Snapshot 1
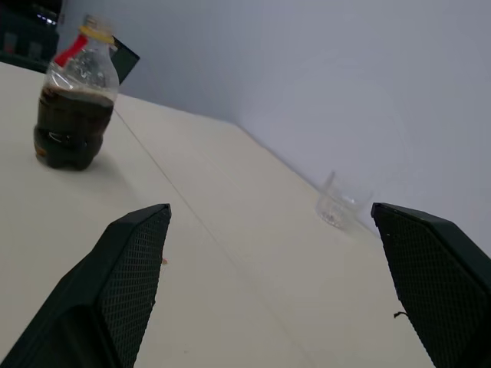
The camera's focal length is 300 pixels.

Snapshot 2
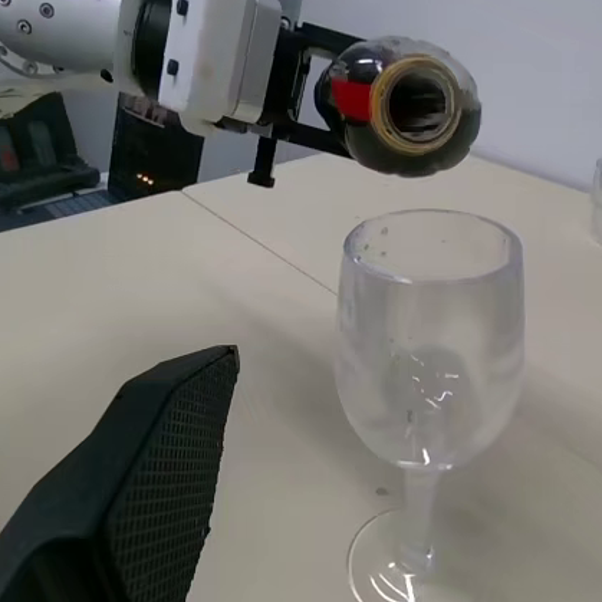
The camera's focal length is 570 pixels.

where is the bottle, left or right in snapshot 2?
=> right
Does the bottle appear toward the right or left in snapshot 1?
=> left
